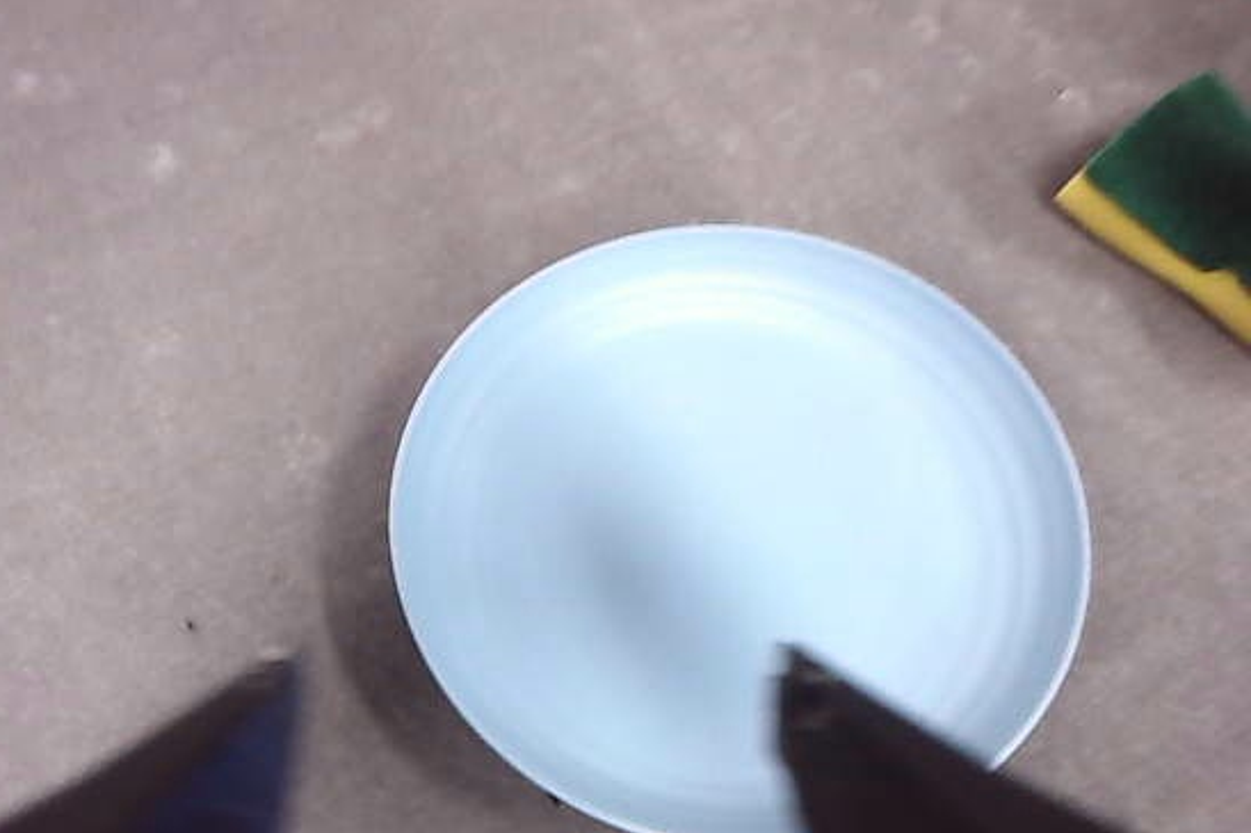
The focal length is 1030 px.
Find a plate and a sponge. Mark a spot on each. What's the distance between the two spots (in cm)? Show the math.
Plate: pixel (715, 446), depth ≈ 33.6 cm
Sponge: pixel (1163, 195), depth ≈ 34.4 cm
Gap in the image plane ≈ 17.0 cm
Depth gap = 34.4 - 33.6 = 0.8 cm
Distance = sqrt(gap in the image plane^2 + depth gap^2) = sqrt(17.0^2 + 0.8^2) = 17.0 cm
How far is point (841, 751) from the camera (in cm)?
10.8
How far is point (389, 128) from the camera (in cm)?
41.3
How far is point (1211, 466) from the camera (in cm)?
32.9
